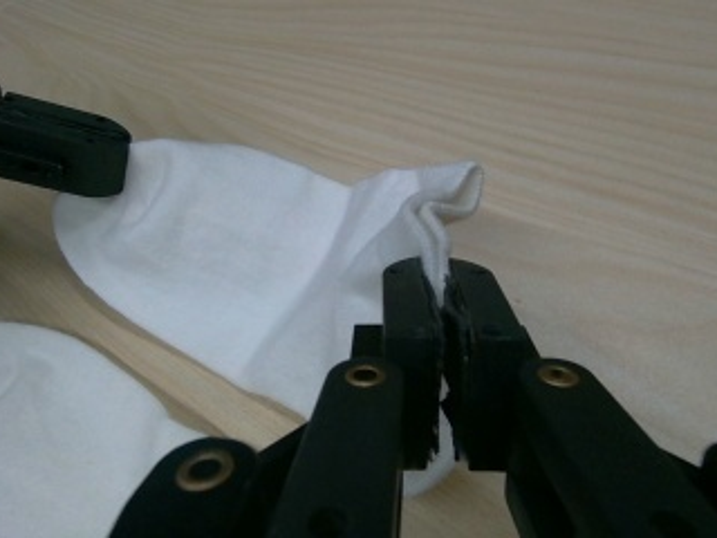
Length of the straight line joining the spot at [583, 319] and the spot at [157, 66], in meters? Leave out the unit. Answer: 0.263
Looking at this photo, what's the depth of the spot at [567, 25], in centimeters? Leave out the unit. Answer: 21.2
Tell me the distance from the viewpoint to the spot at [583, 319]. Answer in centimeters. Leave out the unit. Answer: 14.1
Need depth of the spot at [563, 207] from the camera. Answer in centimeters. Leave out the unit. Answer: 16.3
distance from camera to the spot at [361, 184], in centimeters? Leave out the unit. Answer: 17.2
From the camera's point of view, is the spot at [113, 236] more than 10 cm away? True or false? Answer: True
